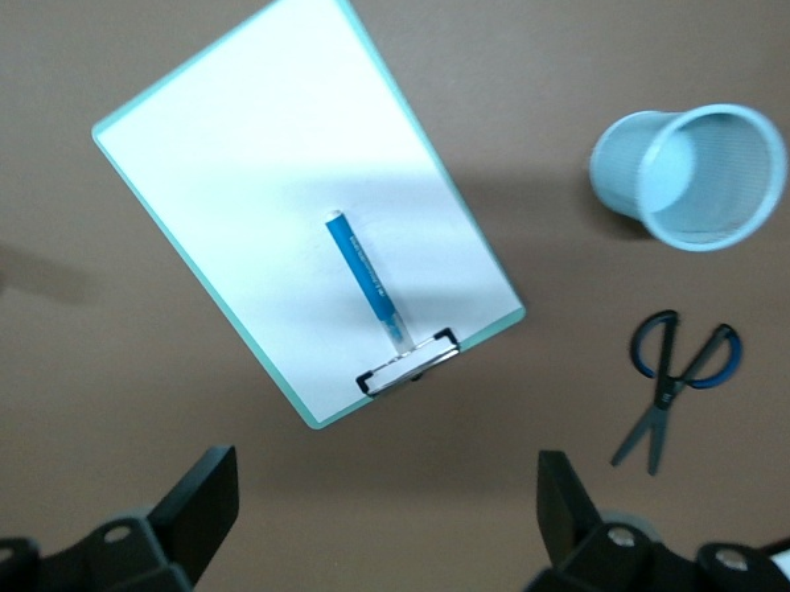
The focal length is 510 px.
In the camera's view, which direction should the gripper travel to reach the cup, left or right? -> Right
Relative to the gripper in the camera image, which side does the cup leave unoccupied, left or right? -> Left
